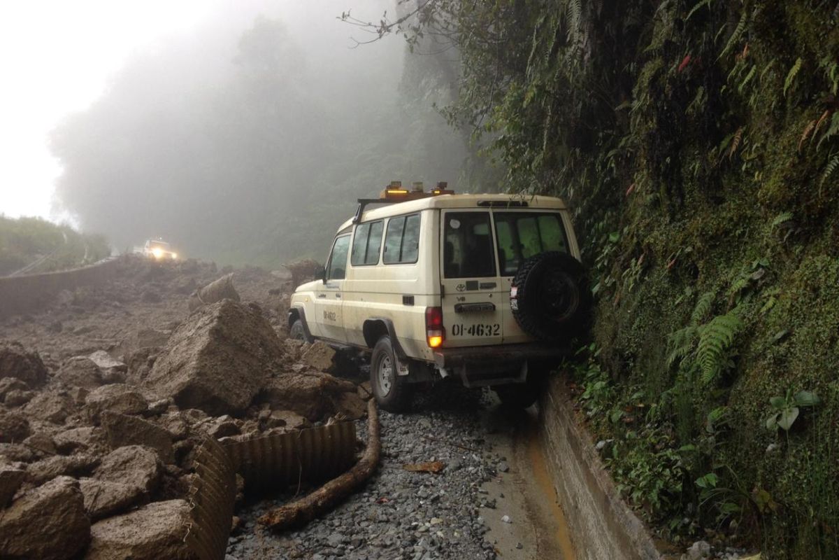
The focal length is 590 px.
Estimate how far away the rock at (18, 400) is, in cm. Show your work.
Edges: (2, 403), (34, 392)
Physical span: about 38.1 cm
Span in pixels = sqrt((34 - 2)^2 + (403 - 392)^2) = 34 px
Depth = focal length * physical span / span in pixels = 590 * 38.1 / 34 = 661.1 cm
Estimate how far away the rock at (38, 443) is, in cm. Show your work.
Edges: (23, 440), (57, 452)
Physical span: about 28.7 cm
Span in pixels = sqrt((57 - 23)^2 + (452 - 440)^2) = 36 px
Depth = focal length * physical span / span in pixels = 590 * 28.7 / 36 = 470.4 cm
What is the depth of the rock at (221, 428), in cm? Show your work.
Edges: (202, 430), (241, 423)
Physical span: about 36.6 cm
Span in pixels = sqrt((241 - 202)^2 + (430 - 423)^2) = 40 px
Depth = focal length * physical span / span in pixels = 590 * 36.6 / 40 = 539.9 cm
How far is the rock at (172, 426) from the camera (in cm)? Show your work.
Edges: (162, 414), (184, 438)
Physical span: about 29.2 cm
Span in pixels = sqrt((184 - 162)^2 + (438 - 414)^2) = 33 px
Depth = focal length * physical span / span in pixels = 590 * 29.2 / 33 = 522.1 cm
